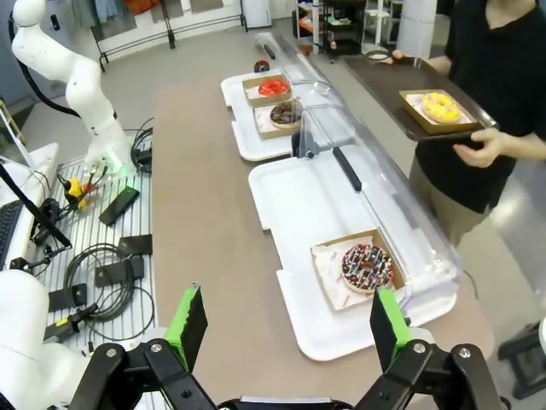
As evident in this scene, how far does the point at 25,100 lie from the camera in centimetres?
310.1

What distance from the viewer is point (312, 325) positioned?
1.643 ft

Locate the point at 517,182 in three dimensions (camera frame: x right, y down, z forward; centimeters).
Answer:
(181.5, -22.5, 179.8)

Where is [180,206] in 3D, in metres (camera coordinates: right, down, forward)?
(-0.219, -0.015, 0.704)

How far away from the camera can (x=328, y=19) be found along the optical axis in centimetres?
268.9

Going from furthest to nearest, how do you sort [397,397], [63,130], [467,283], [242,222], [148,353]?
[63,130] → [242,222] → [467,283] → [148,353] → [397,397]

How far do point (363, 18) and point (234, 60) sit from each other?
1.460 meters

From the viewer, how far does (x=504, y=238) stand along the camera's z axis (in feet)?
5.075

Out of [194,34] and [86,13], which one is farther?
[194,34]

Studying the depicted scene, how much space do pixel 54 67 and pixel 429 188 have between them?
119.0cm

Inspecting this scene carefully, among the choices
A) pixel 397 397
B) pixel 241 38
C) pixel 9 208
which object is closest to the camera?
pixel 397 397

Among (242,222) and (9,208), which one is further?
(9,208)

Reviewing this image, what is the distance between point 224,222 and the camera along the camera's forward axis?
665mm

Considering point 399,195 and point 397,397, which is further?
point 399,195

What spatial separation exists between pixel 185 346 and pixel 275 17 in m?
4.657

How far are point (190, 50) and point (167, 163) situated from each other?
3341 millimetres

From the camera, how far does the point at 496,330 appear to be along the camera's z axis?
123.4 centimetres

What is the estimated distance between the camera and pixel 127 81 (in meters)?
3.108

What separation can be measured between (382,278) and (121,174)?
0.907m

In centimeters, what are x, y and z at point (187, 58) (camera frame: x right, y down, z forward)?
(-103.9, -184.2, 330.4)

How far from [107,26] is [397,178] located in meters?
4.470

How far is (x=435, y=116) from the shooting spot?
0.508 metres

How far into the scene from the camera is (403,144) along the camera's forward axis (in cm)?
207.1
